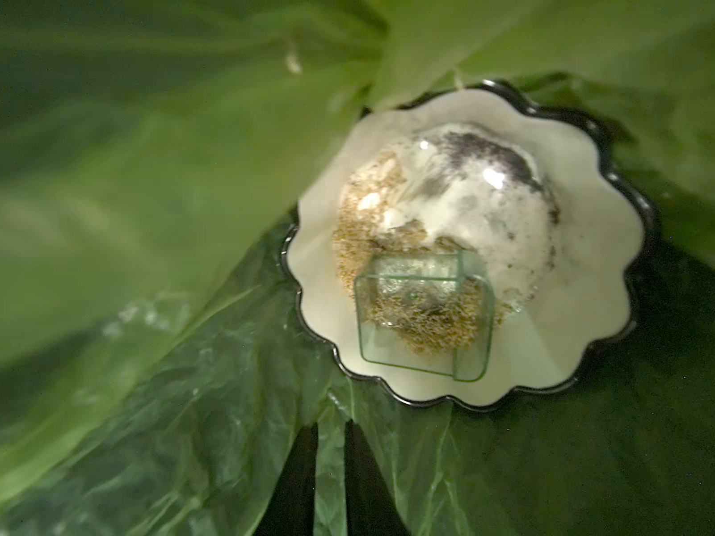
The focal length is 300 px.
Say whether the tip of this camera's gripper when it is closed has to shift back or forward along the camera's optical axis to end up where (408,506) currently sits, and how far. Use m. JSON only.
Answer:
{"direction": "back", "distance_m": 0.030}

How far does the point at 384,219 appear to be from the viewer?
0.19m

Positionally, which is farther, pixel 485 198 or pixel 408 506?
pixel 485 198

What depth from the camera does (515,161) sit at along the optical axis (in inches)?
7.20

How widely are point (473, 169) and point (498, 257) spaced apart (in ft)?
0.18

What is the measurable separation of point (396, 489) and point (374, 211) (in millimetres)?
159

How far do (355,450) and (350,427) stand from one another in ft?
0.04

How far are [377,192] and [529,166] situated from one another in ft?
0.29

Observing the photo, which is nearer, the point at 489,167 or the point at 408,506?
the point at 408,506

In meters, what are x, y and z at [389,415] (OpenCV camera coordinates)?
(0.025, 0.115, 0.254)

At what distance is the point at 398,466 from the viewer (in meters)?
0.18

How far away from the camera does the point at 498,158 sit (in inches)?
7.06

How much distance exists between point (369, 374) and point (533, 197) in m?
0.17

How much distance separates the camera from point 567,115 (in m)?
0.14

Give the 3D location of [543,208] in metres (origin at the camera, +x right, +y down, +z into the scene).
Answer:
(0.116, -0.035, 0.201)

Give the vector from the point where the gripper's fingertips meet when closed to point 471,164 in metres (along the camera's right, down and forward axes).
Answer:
(0.074, -0.107, 0.087)

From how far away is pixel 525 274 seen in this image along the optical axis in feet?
0.72

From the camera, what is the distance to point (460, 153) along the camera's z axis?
0.18m

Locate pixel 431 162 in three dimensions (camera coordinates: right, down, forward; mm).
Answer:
(43, -59, 184)

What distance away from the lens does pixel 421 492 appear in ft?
0.77

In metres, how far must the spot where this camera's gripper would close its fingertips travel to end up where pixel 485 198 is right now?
0.16

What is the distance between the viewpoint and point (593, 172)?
0.15 meters
